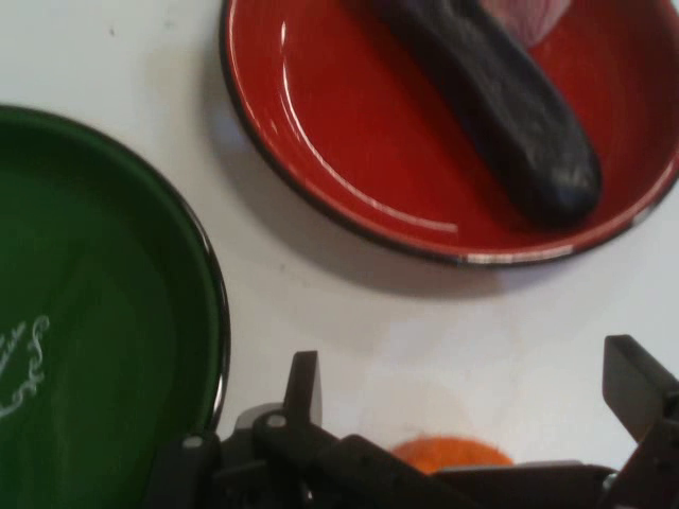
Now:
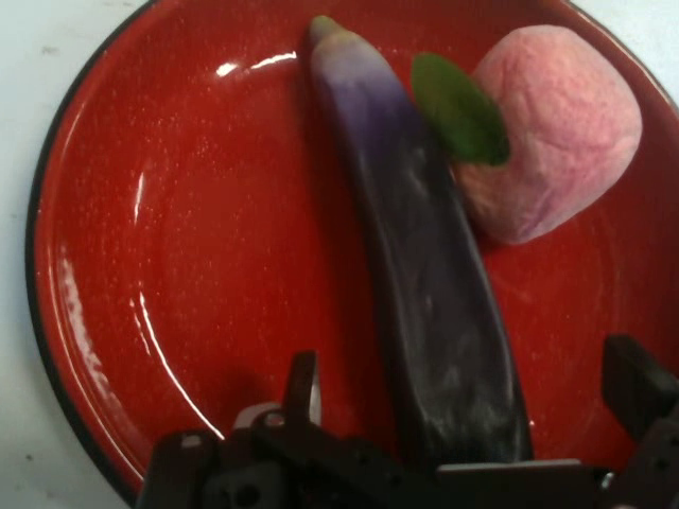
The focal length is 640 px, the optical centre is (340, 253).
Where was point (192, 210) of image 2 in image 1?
[311, 94]
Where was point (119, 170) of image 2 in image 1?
[259, 76]
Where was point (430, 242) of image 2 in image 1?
[484, 47]
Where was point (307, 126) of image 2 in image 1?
[359, 19]
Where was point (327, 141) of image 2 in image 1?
[377, 25]
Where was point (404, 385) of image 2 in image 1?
[504, 137]
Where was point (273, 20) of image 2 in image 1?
out of view
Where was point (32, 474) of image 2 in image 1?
[289, 277]
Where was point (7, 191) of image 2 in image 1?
[185, 120]
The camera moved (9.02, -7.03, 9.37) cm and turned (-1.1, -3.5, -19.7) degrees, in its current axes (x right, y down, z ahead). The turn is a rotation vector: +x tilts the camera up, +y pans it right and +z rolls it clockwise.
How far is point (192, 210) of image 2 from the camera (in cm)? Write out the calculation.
In image 1: (311, 94)
Lens distortion: small
Without the rotation = (311, 94) rotated by (1.1, 3.5, 19.7) degrees = (407, 87)
Parallax in x = 407 - 192 = 215 px
Pixels from centre = 407 - 340 = 67 px
Depth = (focal length * move right - pixels from centre * move ahead) / parallax = (640 * 9.02 - 67 * 9.37) / 215 = (5772.8 - 627.79) / 215 = 5145.01 / 215 = 23.9 cm
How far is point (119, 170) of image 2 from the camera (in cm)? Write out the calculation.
In image 1: (259, 76)
Lens distortion: small
Without the rotation = (259, 76) rotated by (1.1, 3.5, 19.7) degrees = (364, 53)
Parallax in x = 364 - 119 = 245 px
Pixels from centre = 364 - 340 = 24 px
Depth = (focal length * move right - pixels from centre * move ahead) / parallax = (640 * 9.02 - 24 * 9.37) / 245 = (5772.8 - 224.88) / 245 = 5547.92 / 245 = 22.6 cm
